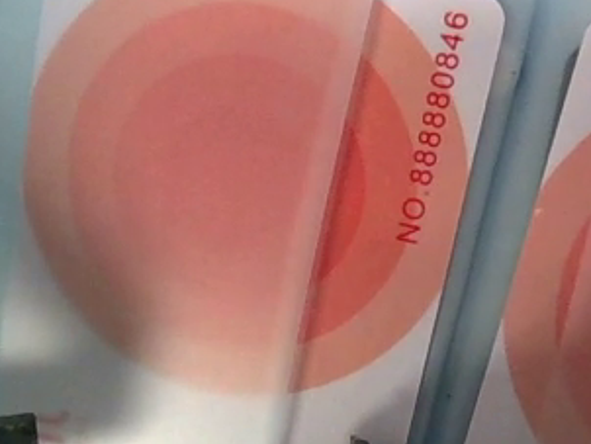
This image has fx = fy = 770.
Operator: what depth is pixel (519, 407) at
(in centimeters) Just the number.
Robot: 8.3
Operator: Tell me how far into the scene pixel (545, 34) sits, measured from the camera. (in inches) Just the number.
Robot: 3.2
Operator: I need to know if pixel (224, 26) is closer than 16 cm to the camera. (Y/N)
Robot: Y.
